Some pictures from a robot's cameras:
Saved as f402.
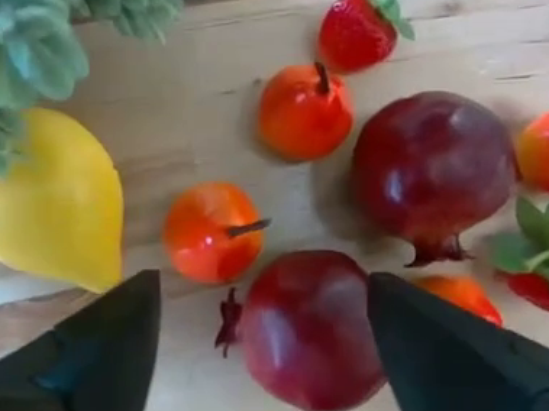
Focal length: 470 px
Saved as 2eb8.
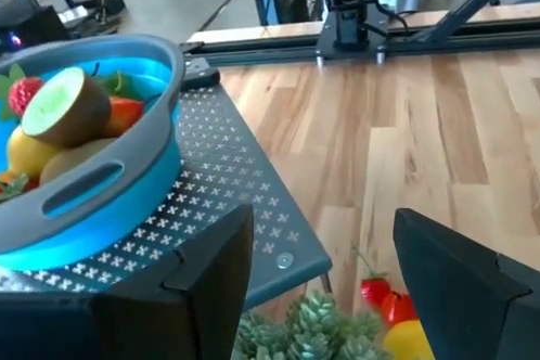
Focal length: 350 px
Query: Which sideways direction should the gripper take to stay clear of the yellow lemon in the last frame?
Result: left
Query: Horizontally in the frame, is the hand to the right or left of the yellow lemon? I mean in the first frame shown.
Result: right
